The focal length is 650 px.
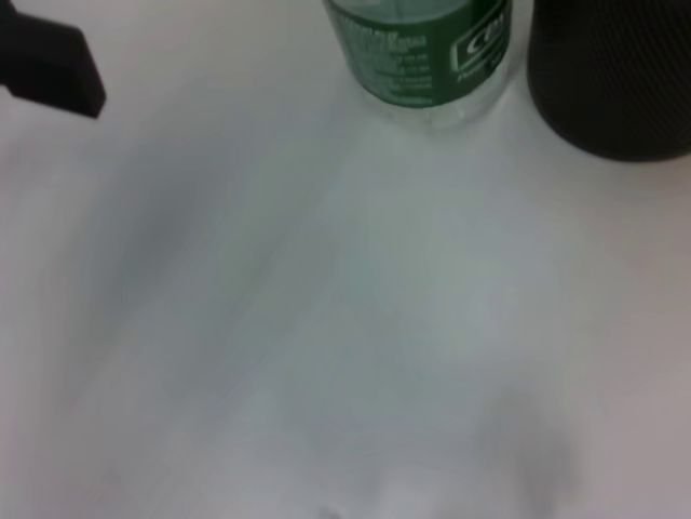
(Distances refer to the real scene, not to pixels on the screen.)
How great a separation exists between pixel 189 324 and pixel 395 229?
3.45 inches

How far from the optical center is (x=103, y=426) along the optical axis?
0.25m

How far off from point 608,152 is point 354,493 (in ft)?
0.49

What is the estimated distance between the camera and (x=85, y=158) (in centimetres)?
27.7

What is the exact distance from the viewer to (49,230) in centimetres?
27.3

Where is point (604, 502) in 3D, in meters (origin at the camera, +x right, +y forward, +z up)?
(0.081, 0.214, -0.078)

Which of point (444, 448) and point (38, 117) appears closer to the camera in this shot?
point (444, 448)

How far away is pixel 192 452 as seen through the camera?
0.24 meters

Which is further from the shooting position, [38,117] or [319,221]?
[38,117]

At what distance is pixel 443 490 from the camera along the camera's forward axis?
0.22 meters

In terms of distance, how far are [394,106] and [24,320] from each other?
0.17 m

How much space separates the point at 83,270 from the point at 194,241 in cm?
4.8

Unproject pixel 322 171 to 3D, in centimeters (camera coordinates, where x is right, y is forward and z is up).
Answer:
(-1.2, 25.5, 3.5)

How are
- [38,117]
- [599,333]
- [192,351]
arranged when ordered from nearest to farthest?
1. [599,333]
2. [192,351]
3. [38,117]

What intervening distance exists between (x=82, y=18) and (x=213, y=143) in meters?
0.09

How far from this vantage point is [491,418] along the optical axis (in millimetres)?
225

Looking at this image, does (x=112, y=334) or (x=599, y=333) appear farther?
(x=112, y=334)

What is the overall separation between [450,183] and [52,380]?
0.567ft

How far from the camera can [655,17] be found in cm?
15.4

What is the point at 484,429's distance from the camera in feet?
0.74

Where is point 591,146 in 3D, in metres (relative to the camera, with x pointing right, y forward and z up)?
(0.084, 0.232, 0.040)

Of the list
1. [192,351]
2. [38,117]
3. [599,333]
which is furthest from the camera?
[38,117]

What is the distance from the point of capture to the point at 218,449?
0.24 m
